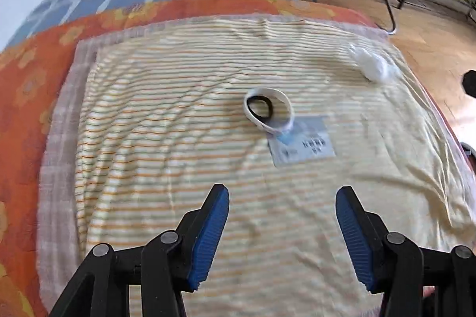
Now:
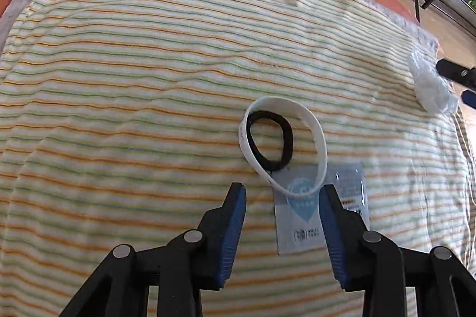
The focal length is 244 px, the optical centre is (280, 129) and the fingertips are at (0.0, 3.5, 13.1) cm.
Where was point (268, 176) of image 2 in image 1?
[262, 123]
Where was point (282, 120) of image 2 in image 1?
[266, 99]
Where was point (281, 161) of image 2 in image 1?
[268, 117]
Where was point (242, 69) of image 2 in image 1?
[240, 79]
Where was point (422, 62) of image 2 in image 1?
[359, 50]
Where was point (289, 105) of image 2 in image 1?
[269, 91]
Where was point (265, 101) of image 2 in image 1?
[255, 91]
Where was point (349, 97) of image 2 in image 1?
[308, 82]
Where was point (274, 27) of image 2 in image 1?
[255, 54]
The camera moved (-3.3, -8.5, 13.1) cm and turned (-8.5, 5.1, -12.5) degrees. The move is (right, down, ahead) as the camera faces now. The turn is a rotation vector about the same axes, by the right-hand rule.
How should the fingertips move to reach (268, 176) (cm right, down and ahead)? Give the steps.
In image 1: (262, 123)
Lens distortion: small
Corrected for the turn = (262, 123) rotated by (8.5, -5.1, 12.5) degrees = (245, 80)
Parallax in y = 80 − 176 = -96 px
Pixels from centre = 80 − 129 = -49 px
Depth = (focal length × move down − pixels from centre × move ahead) / parallax = (244 × (-8.5) − (-49) × 13.1) / (-96) = (-2074 − (-641.9)) / (-96) = -1432.1 / (-96) = 14.9 cm
Right of the camera = (x − centre x) × depth / focal length = (268 − 280) × 14.9 / 244 = -0.7 cm
Down from the camera = (y − centre y) × depth / focal length = (176 − 129) × 14.9 / 244 = 2.9 cm
From the fingertips = (right, down, depth) − fingertips = (-0.7, 2.9, 14.9) − (0.0, 3.5, 13.1) = (-0.7, -0.6, 1.8) cm
Would closing now pinch that exact spot? no
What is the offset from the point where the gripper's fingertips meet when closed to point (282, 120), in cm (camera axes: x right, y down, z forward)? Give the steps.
In image 1: (266, 99)
Lens distortion: small
Corrected for the turn = (266, 99) rotated by (8.5, -5.1, 12.5) degrees = (255, 56)
Parallax in y = 56 − 120 = -64 px
Pixels from centre = 56 − 129 = -73 px
Depth = (focal length × move down − pixels from centre × move ahead) / parallax = (244 × (-8.5) − (-73) × 13.1) / (-64) = (-2074 − (-956.3)) / (-64) = -1117.7 / (-64) = 17.5 cm
Right of the camera = (x − centre x) × depth / focal length = (282 − 280) × 17.5 / 244 = 0.1 cm
Down from the camera = (y − centre y) × depth / focal length = (120 − 129) × 17.5 / 244 = -0.6 cm
From the fingertips = (right, down, depth) − fingertips = (0.1, -0.6, 17.5) − (0.0, 3.5, 13.1) = (0.1, -4.1, 4.4) cm
Would closing now pinch that exact spot? no
